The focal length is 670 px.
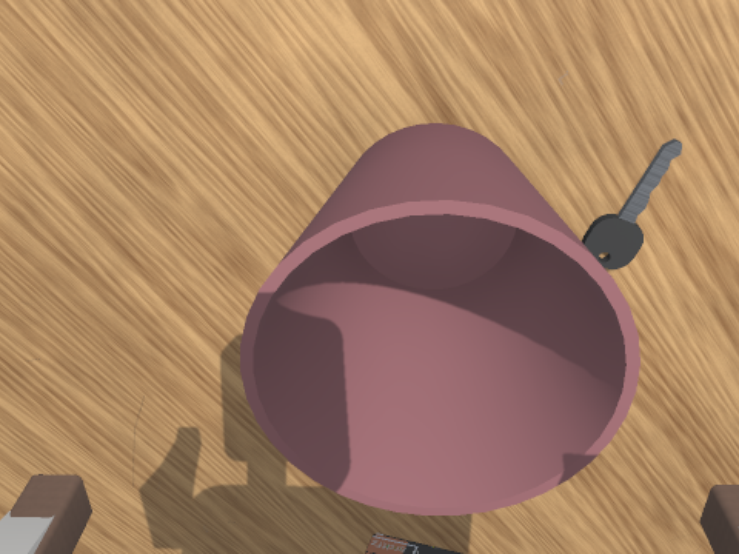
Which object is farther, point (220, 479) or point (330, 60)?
point (220, 479)

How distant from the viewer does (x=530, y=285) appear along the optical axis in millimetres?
209

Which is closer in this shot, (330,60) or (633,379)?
(633,379)

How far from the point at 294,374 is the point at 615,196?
0.122 m

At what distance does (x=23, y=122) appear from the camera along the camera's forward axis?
22.4cm

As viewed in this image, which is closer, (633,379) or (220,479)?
(633,379)

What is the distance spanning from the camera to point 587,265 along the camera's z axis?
0.443 ft

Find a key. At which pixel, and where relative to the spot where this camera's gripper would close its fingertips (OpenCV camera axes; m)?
[624,225], offset (0.081, -0.053, 0.115)

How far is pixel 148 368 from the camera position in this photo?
274mm

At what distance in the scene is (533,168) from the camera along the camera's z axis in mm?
219

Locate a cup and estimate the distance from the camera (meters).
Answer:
(439, 334), 0.223 meters

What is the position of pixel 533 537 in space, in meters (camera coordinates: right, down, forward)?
(0.076, 0.120, 0.310)

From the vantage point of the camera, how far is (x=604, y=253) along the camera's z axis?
9.18 inches

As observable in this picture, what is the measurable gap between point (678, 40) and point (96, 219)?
19.9 cm

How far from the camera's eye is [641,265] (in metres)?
0.235

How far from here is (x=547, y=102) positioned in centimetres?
20.8

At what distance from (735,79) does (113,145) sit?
0.198 metres

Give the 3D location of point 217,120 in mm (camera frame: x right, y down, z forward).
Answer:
(-49, -51, 219)

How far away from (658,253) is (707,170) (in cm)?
3.2
